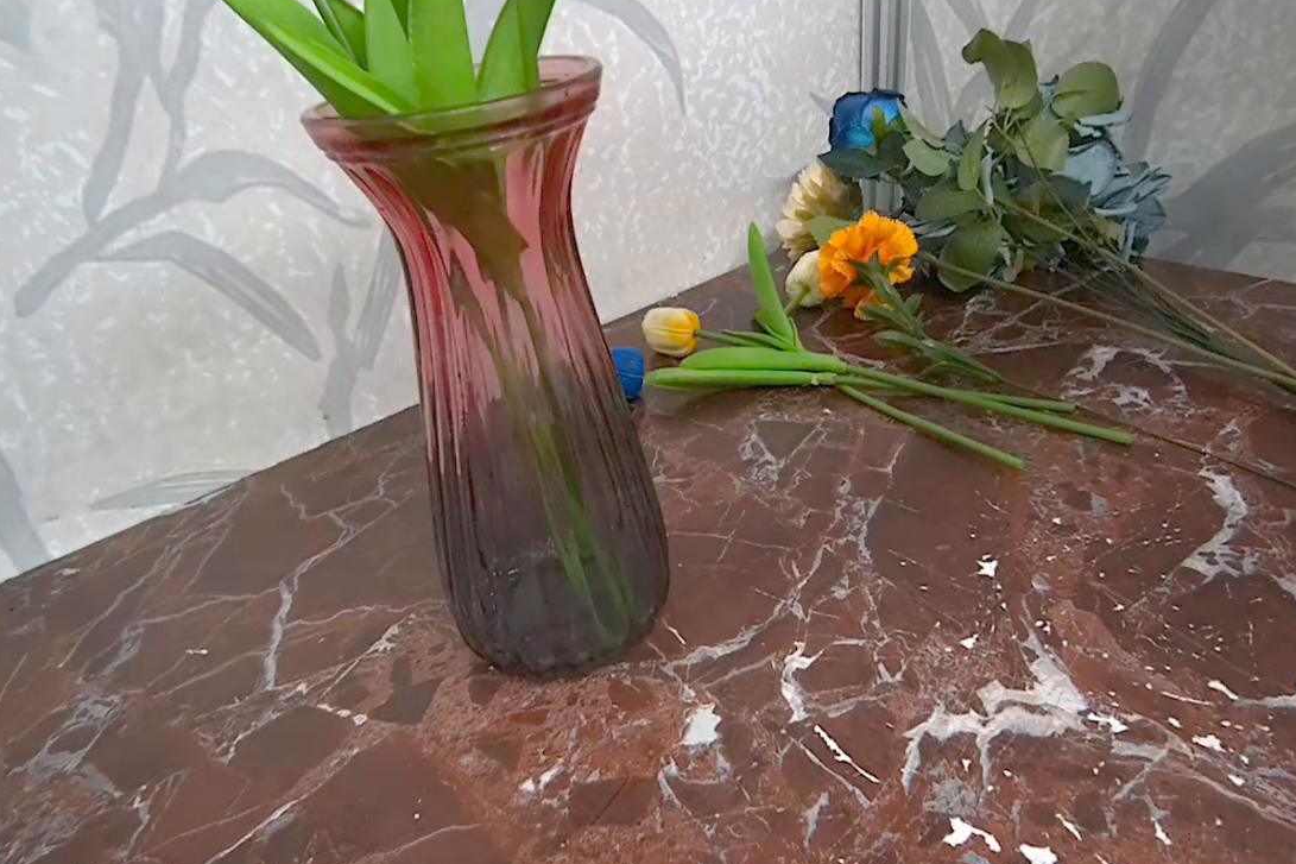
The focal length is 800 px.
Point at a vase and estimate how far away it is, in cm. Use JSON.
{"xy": [544, 502], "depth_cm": 31.4}
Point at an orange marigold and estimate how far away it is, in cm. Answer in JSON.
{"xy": [877, 239], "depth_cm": 59.7}
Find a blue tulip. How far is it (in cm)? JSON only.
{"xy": [861, 111], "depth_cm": 69.2}
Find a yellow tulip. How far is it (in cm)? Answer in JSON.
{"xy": [671, 323], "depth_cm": 58.6}
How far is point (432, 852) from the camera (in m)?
0.29
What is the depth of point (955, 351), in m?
0.54
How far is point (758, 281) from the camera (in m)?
0.61
